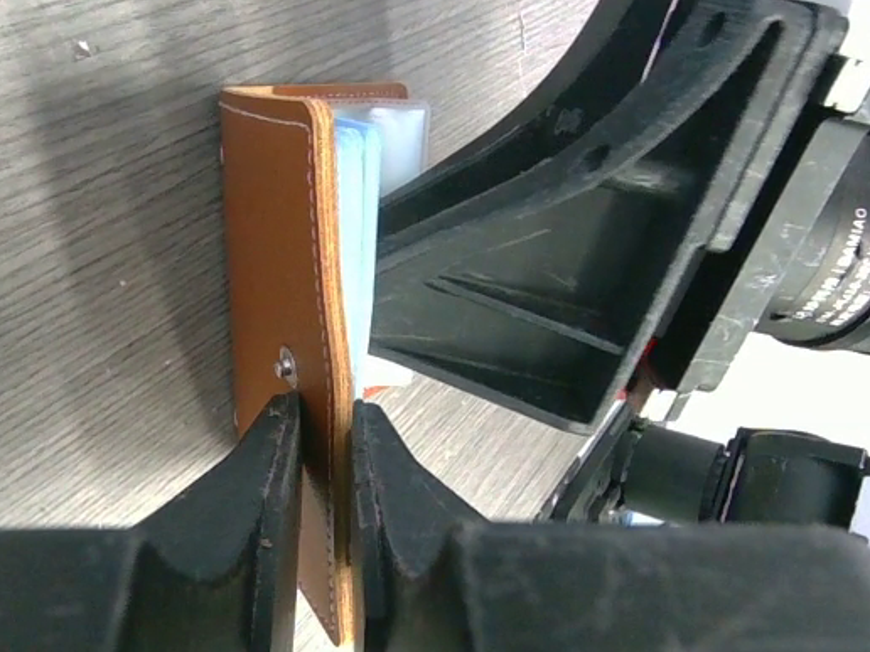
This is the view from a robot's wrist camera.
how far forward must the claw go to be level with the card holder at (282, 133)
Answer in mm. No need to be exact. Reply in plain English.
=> Approx. 28 mm.
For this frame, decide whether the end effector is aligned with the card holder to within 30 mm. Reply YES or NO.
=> NO.
